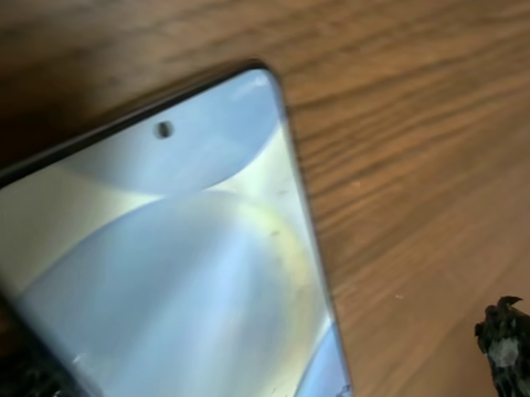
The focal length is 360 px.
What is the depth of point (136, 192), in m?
0.086
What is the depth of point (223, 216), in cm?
10.2
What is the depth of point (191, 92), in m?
0.090
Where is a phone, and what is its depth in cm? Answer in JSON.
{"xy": [138, 240], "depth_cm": 8.9}
